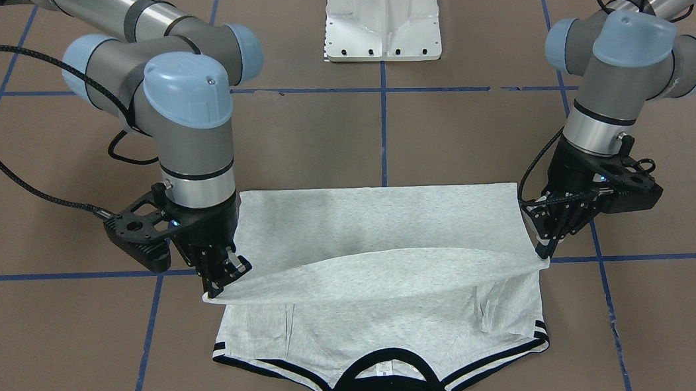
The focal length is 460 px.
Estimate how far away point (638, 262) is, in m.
0.86
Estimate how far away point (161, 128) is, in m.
0.46
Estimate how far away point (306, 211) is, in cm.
86.2
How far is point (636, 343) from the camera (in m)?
0.80
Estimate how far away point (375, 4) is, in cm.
96.4
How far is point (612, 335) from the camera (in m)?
0.80
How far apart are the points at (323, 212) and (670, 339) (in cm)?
66.4
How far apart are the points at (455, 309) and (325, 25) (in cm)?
71.7
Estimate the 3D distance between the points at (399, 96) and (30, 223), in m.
0.74
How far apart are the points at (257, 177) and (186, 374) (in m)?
0.37
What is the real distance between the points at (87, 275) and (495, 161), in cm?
78.5
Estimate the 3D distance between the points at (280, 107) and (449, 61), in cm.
38.9
